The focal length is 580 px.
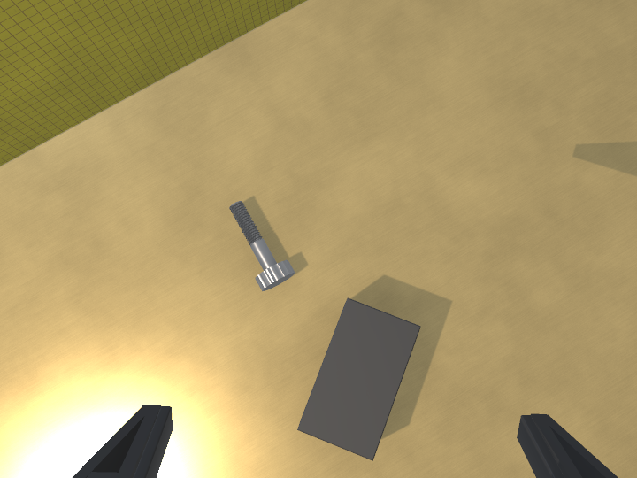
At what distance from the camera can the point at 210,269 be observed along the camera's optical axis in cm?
45.7

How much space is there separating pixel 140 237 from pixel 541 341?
0.324 metres

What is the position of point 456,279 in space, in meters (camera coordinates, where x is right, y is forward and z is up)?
(0.108, 0.453, -0.032)

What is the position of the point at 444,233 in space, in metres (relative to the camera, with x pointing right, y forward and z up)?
(0.100, 0.459, 0.005)

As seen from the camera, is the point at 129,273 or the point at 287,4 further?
the point at 287,4

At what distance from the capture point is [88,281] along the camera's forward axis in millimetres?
457

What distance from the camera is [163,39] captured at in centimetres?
81.6

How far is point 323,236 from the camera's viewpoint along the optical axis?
46.0 centimetres

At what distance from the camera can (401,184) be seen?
1.532ft

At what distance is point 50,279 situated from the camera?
0.458m

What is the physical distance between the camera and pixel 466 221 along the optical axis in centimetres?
46.1

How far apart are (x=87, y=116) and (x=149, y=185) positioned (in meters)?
0.492

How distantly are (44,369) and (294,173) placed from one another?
0.247 metres

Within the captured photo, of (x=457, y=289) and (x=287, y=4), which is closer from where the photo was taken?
(x=457, y=289)

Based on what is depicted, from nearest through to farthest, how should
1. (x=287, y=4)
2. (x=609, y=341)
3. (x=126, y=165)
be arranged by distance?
(x=609, y=341) < (x=126, y=165) < (x=287, y=4)

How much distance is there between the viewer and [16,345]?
449 millimetres

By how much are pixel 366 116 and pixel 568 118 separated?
0.165 metres
